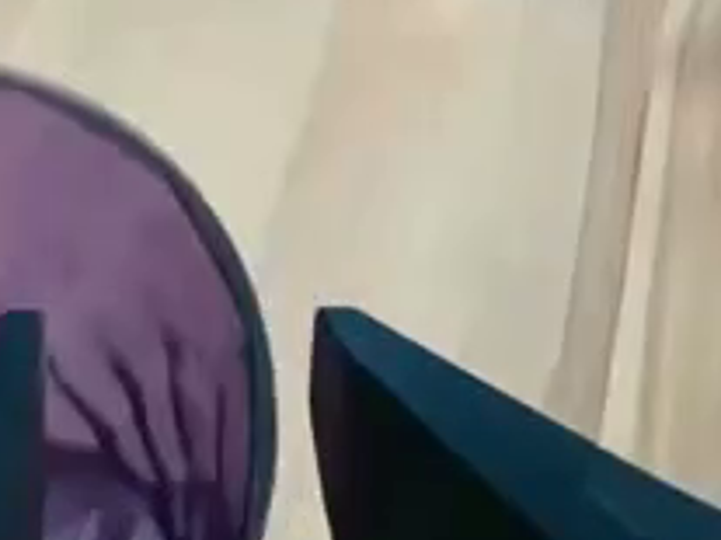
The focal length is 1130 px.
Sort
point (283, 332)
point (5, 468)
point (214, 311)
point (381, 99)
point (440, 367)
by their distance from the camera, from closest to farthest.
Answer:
point (5, 468)
point (440, 367)
point (214, 311)
point (283, 332)
point (381, 99)

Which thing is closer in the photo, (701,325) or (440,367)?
(440,367)

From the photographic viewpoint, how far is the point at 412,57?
0.326 m

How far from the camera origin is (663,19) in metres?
0.337

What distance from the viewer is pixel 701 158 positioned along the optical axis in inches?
12.65

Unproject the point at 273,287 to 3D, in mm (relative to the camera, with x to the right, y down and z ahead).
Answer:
(-23, 4, 296)

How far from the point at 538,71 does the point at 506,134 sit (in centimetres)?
2.2

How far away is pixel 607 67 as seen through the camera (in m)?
0.330

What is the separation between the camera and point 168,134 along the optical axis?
31.0 cm

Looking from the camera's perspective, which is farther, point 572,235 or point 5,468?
point 572,235

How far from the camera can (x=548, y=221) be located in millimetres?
310

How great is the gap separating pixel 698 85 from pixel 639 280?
2.39 inches

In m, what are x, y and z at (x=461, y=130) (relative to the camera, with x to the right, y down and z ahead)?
(0.026, -0.038, 0.318)

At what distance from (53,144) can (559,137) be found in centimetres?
21.0

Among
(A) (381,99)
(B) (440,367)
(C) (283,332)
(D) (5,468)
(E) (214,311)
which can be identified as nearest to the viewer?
(D) (5,468)

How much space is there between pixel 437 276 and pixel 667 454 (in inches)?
2.58

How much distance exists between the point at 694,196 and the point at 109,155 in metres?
0.219

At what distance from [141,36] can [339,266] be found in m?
0.090

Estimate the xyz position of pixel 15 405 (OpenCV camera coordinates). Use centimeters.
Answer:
(-2.5, 1.0, 8.1)

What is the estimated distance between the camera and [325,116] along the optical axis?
316mm

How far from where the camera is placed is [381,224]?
0.306m

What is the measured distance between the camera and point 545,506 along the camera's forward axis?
0.242 feet

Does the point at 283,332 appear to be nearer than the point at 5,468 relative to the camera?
No
